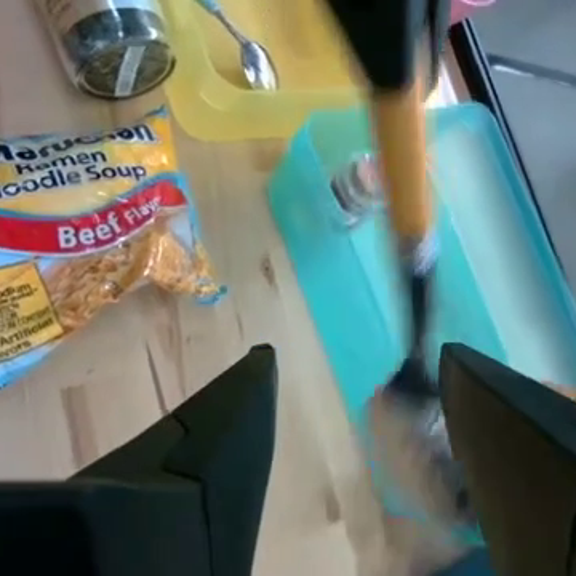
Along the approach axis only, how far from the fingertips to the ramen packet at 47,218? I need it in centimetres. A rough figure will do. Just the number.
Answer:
12
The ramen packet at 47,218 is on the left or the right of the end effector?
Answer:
left
